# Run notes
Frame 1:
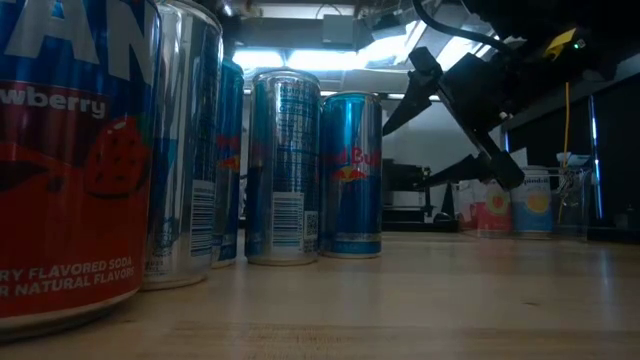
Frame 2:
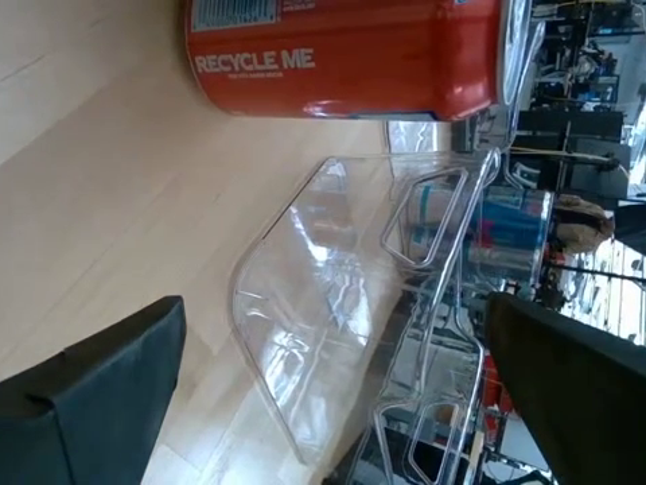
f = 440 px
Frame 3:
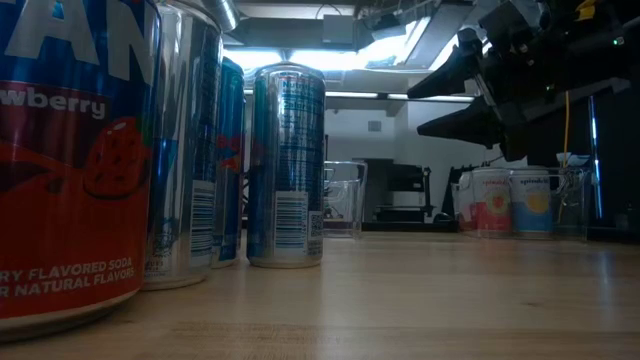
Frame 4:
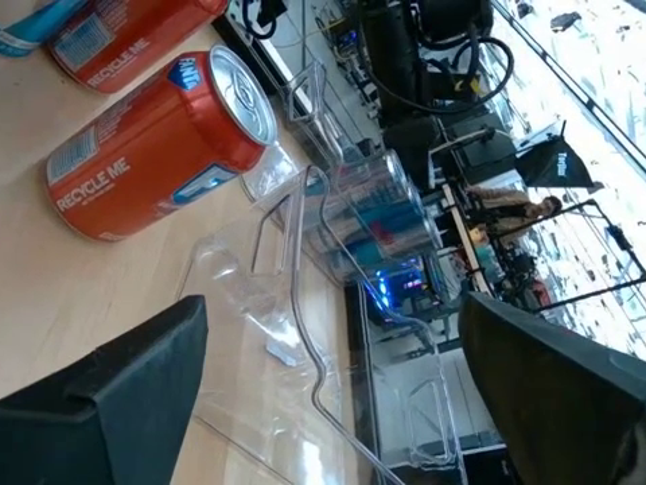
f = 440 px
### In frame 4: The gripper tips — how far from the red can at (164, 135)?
0.134 m

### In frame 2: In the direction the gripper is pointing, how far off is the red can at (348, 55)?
0.073 m

